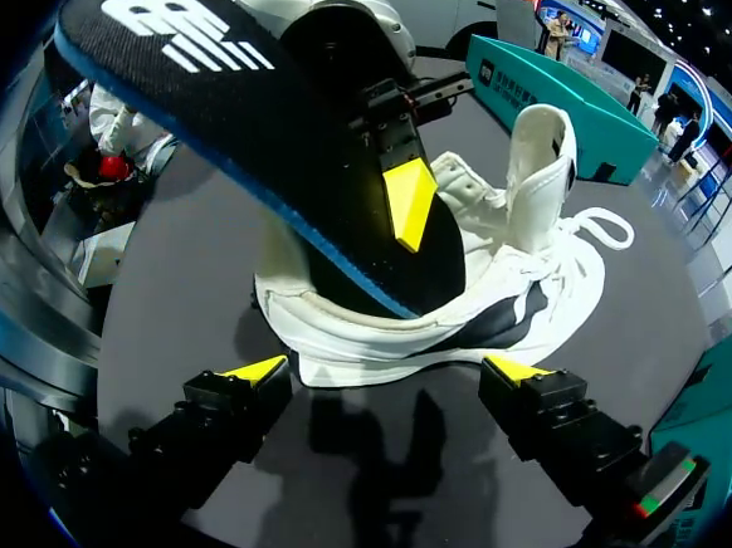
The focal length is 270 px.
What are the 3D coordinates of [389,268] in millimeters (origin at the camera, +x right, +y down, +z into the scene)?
(9, -2, 106)

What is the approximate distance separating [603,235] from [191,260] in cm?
52.0

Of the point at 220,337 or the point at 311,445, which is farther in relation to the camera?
the point at 220,337

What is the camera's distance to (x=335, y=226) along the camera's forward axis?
0.273ft

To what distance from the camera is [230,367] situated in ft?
0.631

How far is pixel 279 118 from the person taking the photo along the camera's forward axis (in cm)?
6.8

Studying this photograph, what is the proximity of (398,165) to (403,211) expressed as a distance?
2.6 centimetres

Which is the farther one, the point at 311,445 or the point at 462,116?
the point at 462,116

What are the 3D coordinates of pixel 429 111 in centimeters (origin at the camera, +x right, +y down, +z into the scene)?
(3.9, -10.5, 14.5)

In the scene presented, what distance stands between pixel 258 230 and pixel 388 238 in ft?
0.651

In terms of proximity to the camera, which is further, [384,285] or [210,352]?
[210,352]

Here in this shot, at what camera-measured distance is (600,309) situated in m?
0.209

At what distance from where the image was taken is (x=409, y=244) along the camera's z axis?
11.2 cm

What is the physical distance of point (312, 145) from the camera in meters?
0.079

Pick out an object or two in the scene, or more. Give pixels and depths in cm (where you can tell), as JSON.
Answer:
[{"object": "shoe", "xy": [532, 270]}, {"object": "insole", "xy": [254, 135], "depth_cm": 5.9}]

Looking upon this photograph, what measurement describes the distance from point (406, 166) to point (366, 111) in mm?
55

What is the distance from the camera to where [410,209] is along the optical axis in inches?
4.35

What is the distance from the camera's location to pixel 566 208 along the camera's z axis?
285 millimetres
